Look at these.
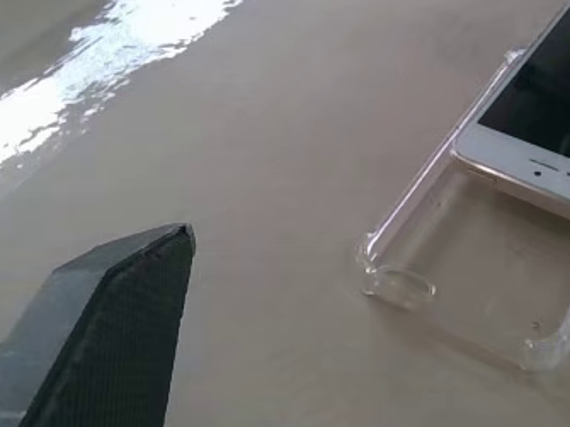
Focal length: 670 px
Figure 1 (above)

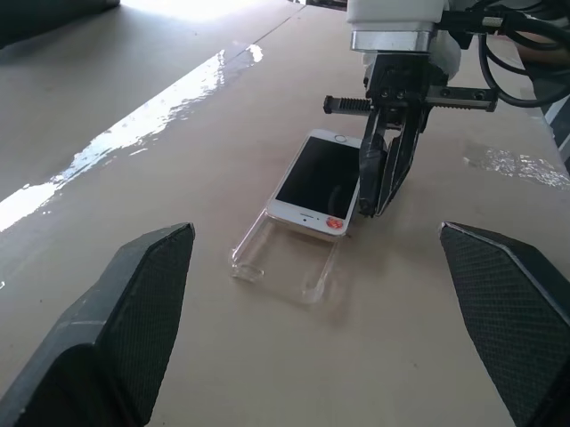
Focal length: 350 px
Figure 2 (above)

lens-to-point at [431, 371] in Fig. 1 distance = 161 millimetres.
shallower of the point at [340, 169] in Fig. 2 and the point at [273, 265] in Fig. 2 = The point at [273, 265] in Fig. 2.
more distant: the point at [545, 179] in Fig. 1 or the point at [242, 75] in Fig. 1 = The point at [242, 75] in Fig. 1.
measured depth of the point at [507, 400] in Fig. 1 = 153 millimetres.
